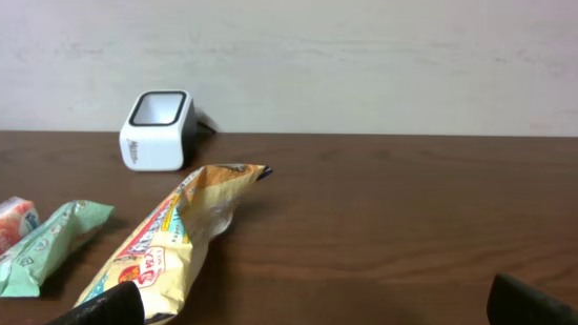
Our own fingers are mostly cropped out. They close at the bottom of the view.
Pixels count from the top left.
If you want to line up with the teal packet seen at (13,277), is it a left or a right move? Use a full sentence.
Measured against the claw, the teal packet seen at (13,277) lies left.
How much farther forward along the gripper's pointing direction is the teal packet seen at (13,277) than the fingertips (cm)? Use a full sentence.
To be level with the teal packet seen at (13,277), the gripper must still advance 15.5 cm.
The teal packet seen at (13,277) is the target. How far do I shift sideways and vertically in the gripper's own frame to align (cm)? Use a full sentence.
The in-plane displacement from the gripper axis to the teal packet seen at (13,277) amounts to 25.1 cm to the left and 11.8 cm down.
